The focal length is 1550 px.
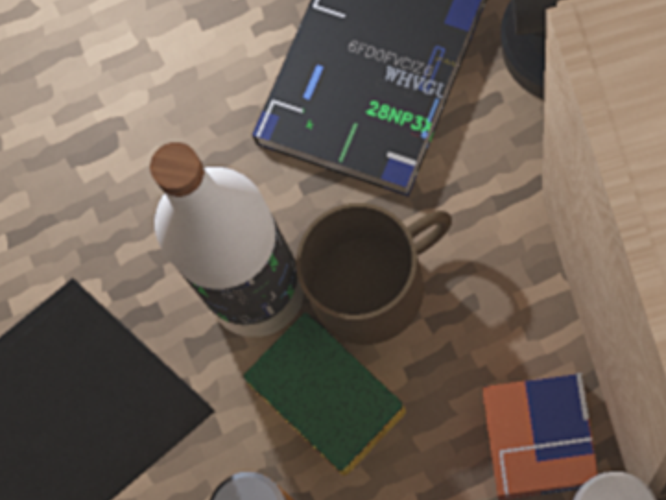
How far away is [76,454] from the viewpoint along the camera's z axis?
984mm

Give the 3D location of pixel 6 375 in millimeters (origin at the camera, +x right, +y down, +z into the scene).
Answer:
(-165, 63, 810)

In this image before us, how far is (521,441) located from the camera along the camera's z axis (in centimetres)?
114.8

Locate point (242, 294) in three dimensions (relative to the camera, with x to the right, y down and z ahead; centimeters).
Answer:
(-6.3, 3.1, 110.3)

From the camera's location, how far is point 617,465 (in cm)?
116.2

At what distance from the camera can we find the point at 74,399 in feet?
2.97

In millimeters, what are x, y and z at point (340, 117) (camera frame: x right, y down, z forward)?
(6, -106, 1240)

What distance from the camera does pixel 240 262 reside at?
1045 millimetres

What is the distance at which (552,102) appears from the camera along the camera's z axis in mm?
986

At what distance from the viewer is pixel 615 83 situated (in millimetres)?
870

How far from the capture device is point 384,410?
1.16 m

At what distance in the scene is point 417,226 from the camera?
1.15m
